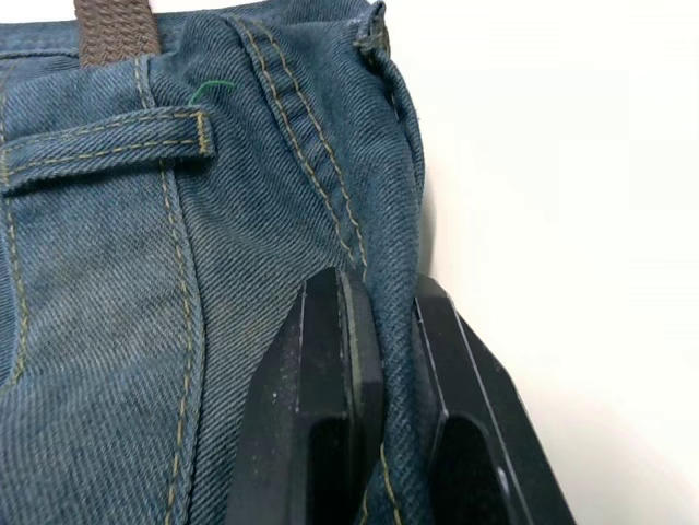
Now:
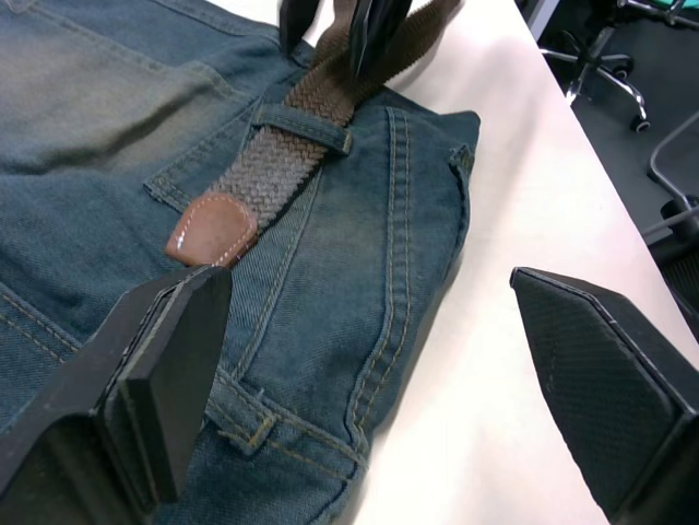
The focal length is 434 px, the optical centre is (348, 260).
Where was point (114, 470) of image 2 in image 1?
on the gripper
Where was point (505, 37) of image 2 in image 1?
out of view
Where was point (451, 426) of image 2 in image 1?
out of view
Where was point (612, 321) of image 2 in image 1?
on the gripper
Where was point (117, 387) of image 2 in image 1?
on the gripper
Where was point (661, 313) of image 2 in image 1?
out of view
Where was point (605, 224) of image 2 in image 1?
out of view
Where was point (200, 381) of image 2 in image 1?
on the gripper
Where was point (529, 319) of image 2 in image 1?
on the gripper
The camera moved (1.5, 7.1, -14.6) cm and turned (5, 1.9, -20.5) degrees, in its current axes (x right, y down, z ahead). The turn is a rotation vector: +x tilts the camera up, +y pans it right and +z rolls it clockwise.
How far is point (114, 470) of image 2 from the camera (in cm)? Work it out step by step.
In image 1: it moves with the camera, so can't triangulate
Depth by eye ≈ 5.9 cm
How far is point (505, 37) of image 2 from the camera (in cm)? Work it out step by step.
In image 1: out of view, so can't triangulate
Depth by eye ≈ 43.1 cm
